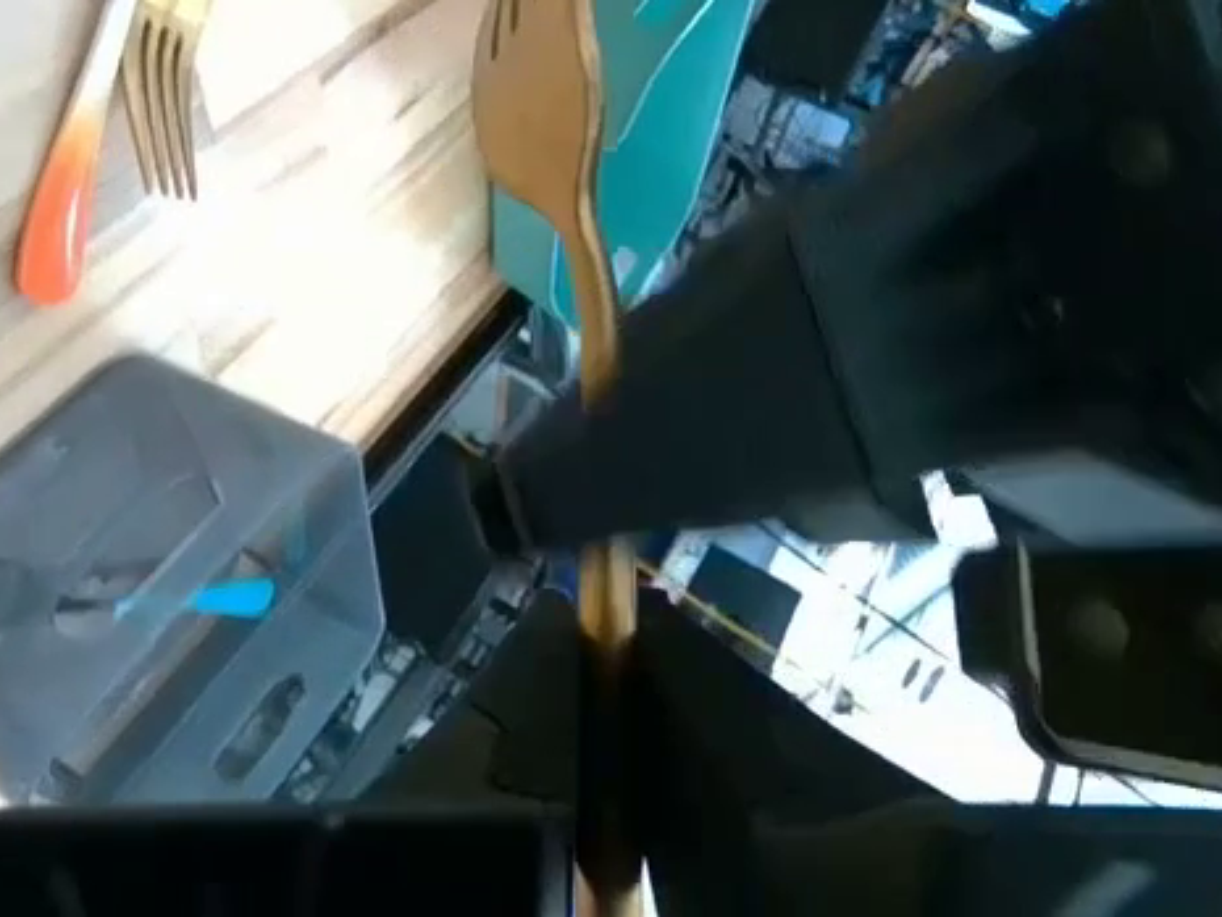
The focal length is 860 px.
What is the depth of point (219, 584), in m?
0.39
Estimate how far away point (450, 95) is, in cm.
38.1
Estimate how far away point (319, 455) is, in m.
0.27
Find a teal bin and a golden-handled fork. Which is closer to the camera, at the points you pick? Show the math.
Teal bin: at (647, 53), depth ~ 36.6 cm
Golden-handled fork: at (161, 43), depth ~ 22.9 cm
Compare the depths: 22.9 < 36.6
Answer: golden-handled fork
